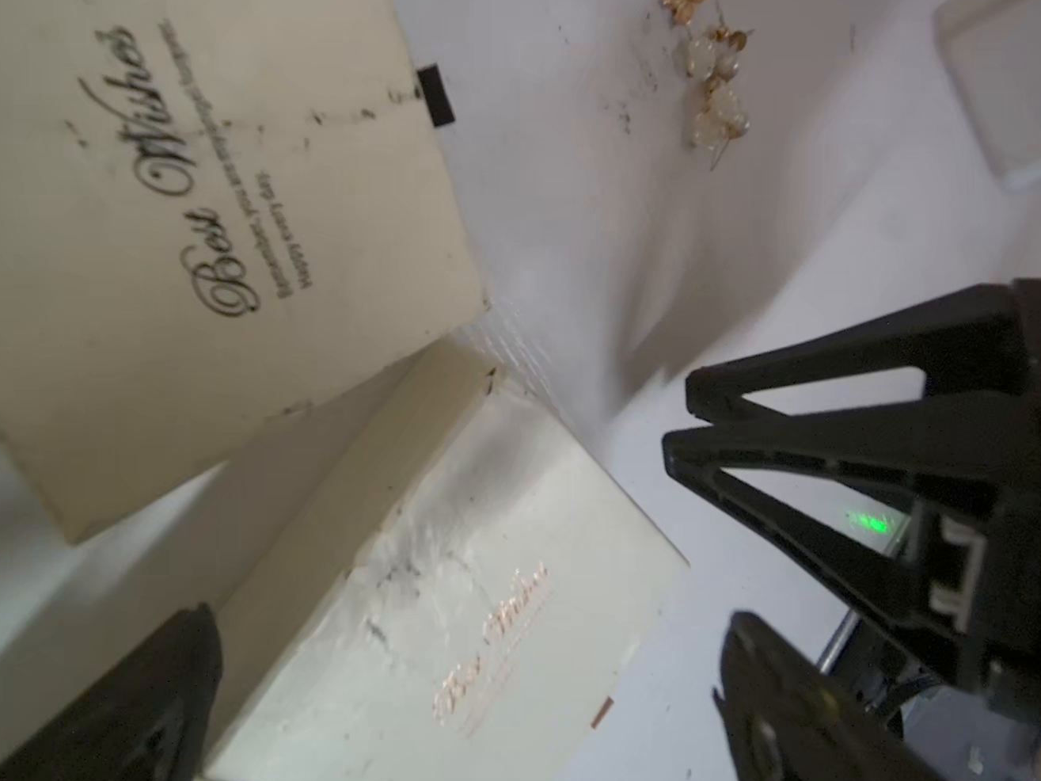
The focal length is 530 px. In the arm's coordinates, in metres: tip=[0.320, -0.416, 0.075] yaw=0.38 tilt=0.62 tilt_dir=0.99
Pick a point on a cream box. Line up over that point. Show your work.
Cream box: at (449, 607)
Spot straight below the gripper: (425, 587)
Error right in the image ≈ 0.006 m
Error up in the image ≈ -0.007 m
Image right, in the arm's axes = (cos(yaw), sin(yaw)) = (cos(0.38), sin(0.38)) = (0.929, 0.371)
Image up, in the arm's axes = (-sin(yaw), cos(yaw)) = (-0.371, 0.929)
Move = error right × image right + error up × image up = 0.006 × (0.929, 0.371) + (-0.007) × (-0.371, 0.929) = (0.008, -0.004) m
New position = tip + move = (0.320, -0.416) + (0.008, -0.004) = (0.328, -0.420) m
Length of the move = √(0.008² + (-0.004)²) = 0.009 m
Already lined up (within 0.02 m)? 0.009 < 0.02, so yes
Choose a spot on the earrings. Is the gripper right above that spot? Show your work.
Earrings: at (708, 70)
Spot straight below the gripper: (425, 587)
Error right in the image ≈ 0.108 m
Error up in the image ≈ 0.117 m
Image right, in the arm's axes = (cos(yaw), sin(yaw)) = (cos(0.38), sin(0.38)) = (0.929, 0.371)
Image up, in the arm's axes = (-sin(yaw), cos(yaw)) = (-0.371, 0.929)
Move = error right × image right + error up × image up = 0.108 × (0.929, 0.371) + 0.117 × (-0.371, 0.929) = (0.057, 0.149) m
New position = tip + move = (0.320, -0.416) + (0.057, 0.149) = (0.377, -0.267) m
Length of the move = √(0.057² + 0.149²) = 0.160 m
Lined up (within 0.02 m)? 0.160 ≥ 0.02, so no
